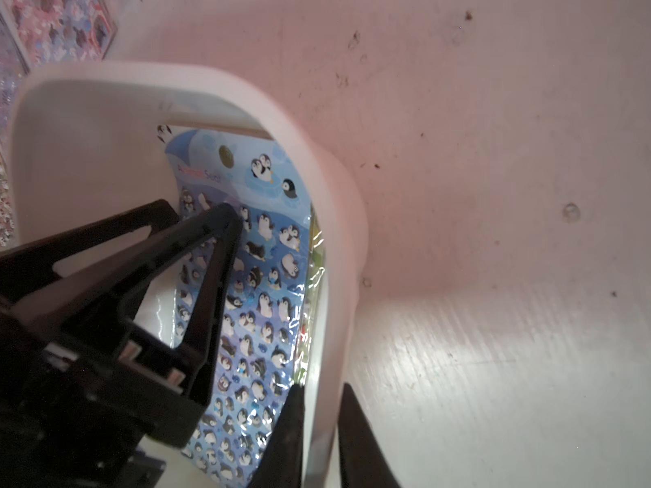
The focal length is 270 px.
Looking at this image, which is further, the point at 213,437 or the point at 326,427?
the point at 213,437

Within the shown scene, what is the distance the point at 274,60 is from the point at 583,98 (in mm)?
126

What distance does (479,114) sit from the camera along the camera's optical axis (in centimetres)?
10.5

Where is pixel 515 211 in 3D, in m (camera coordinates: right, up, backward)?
(0.072, 0.012, -0.105)

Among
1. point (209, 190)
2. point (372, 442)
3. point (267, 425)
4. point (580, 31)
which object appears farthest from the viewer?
point (267, 425)

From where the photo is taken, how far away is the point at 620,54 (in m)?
0.088

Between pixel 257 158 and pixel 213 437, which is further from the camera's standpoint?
pixel 213 437

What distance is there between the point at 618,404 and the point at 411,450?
0.084 metres

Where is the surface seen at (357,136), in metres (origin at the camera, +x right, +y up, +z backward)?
(0.014, 0.046, -0.124)

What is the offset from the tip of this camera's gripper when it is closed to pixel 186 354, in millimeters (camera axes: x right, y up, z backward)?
(-58, 7, -19)

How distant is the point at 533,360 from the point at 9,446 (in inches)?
6.91

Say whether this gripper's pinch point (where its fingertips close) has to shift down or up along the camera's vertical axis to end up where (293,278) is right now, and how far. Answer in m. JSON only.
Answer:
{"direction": "up", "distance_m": 0.035}

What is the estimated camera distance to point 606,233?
9.5cm

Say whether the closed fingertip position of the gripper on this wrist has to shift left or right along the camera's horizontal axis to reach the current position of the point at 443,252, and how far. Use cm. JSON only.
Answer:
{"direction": "right", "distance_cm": 5.1}

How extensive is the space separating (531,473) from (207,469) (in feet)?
0.674

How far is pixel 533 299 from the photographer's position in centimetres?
10.7

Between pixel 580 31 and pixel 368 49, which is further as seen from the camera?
pixel 368 49

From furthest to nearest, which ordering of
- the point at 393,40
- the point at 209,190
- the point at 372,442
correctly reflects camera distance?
1. the point at 209,190
2. the point at 393,40
3. the point at 372,442

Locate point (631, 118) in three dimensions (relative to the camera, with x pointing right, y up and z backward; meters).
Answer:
(0.098, 0.037, -0.089)

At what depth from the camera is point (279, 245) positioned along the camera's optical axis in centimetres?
13.2

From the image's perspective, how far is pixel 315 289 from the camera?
13.1 centimetres

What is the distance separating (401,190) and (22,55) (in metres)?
0.334

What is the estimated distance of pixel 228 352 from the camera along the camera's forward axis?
16.4 centimetres

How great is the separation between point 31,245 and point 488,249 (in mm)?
198

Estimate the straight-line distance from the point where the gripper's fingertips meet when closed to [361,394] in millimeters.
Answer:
57

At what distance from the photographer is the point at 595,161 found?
0.308 ft

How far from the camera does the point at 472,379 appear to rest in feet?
0.394
